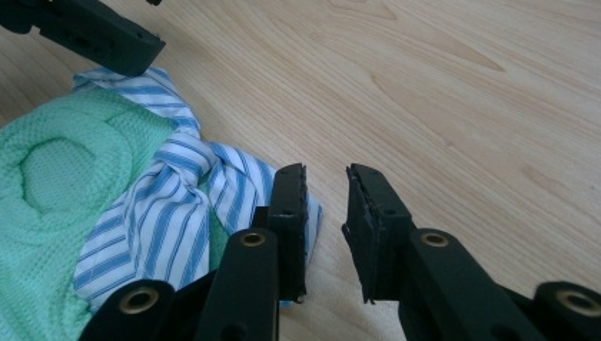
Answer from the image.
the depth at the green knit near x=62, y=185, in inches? 6.0
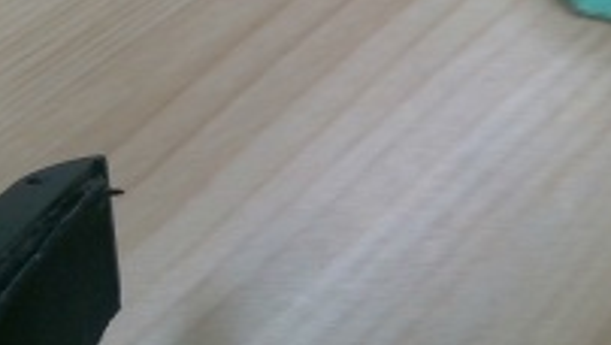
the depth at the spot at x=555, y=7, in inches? 6.2
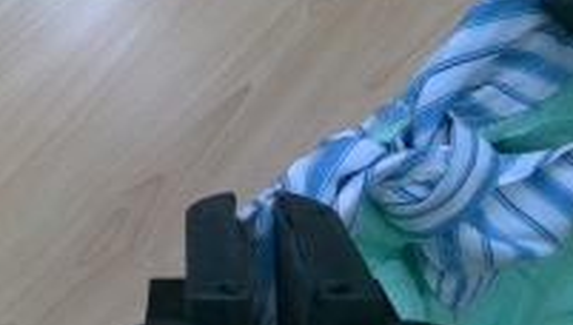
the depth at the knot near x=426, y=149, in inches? 4.4
